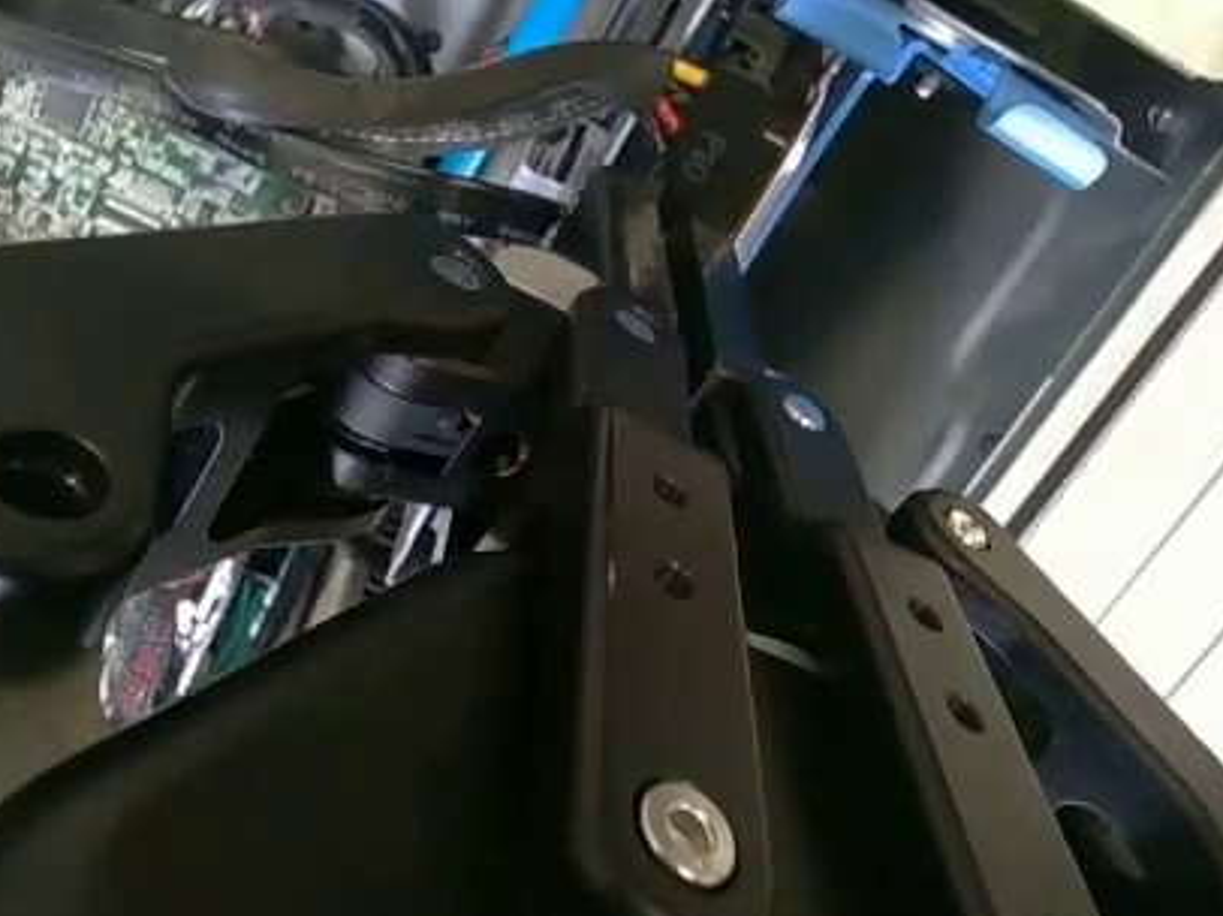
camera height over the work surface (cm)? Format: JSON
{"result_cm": 30.4}
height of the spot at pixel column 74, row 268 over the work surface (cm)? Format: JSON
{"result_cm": 22.1}
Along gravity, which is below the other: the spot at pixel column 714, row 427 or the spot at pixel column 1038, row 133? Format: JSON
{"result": "spot at pixel column 1038, row 133"}
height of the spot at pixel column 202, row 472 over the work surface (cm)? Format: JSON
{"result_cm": 22.1}
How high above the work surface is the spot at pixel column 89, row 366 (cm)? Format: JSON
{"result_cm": 23.1}
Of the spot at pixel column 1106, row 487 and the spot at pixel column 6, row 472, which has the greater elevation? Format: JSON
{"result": "spot at pixel column 6, row 472"}
